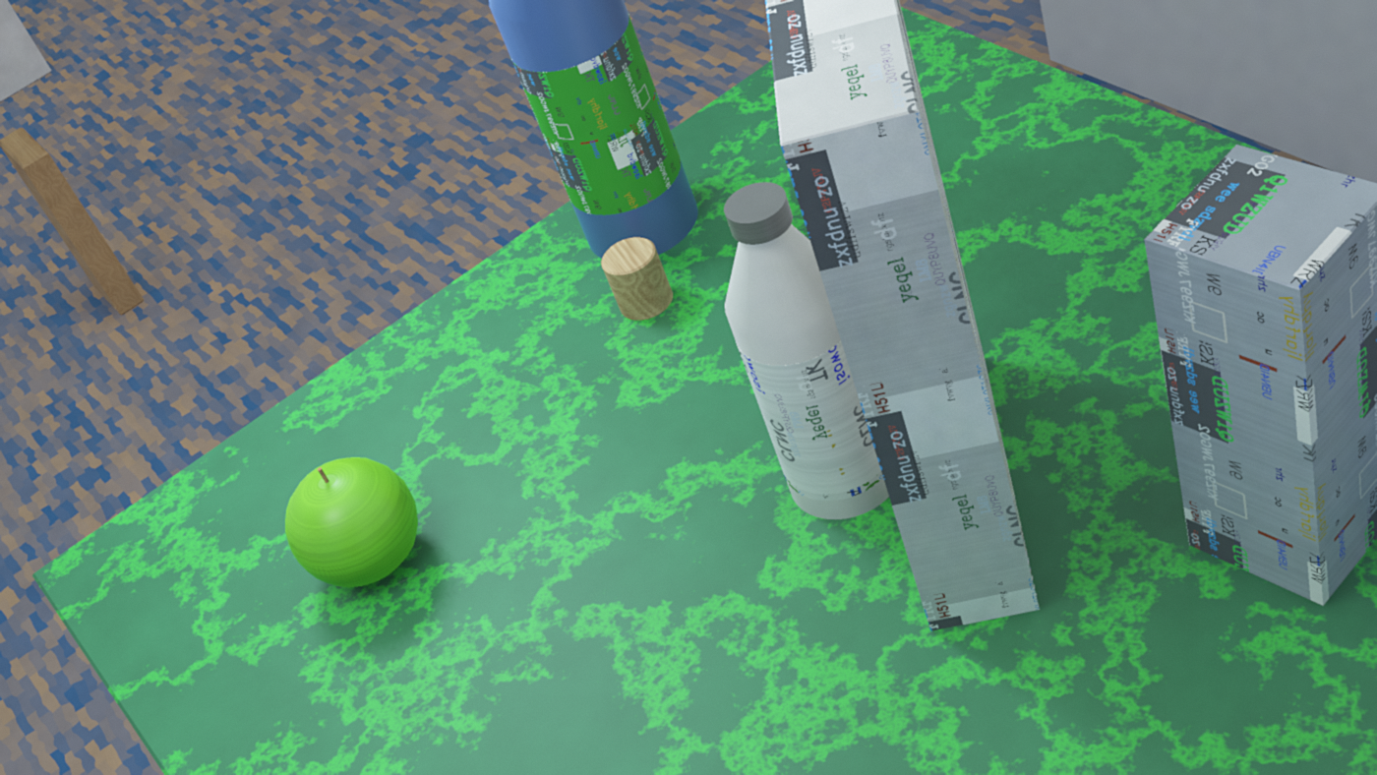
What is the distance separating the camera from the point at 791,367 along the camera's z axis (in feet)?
2.814

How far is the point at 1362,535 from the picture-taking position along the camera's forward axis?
2.664 ft

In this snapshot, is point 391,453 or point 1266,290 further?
point 391,453

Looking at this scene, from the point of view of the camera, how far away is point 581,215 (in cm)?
113.5

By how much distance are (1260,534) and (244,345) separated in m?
2.173

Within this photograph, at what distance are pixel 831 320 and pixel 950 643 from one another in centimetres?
16.6

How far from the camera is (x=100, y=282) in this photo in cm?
286.7

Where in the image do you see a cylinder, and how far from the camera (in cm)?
(637,278), 107.4 cm

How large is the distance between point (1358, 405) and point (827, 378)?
244 mm

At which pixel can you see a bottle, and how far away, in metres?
(798, 360), 0.855 metres

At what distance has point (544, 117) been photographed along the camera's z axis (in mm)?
1080

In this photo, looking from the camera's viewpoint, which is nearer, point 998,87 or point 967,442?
point 967,442

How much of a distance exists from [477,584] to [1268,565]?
16.30 inches

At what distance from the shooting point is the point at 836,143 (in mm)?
667

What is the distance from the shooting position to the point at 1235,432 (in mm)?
769

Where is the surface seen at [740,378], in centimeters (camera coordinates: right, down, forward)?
(3.0, -0.5, 103.3)

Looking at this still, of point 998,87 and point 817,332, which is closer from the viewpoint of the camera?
point 817,332

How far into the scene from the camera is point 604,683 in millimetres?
897

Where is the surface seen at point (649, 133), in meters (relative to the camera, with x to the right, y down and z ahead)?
(-0.024, -0.157, 1.093)
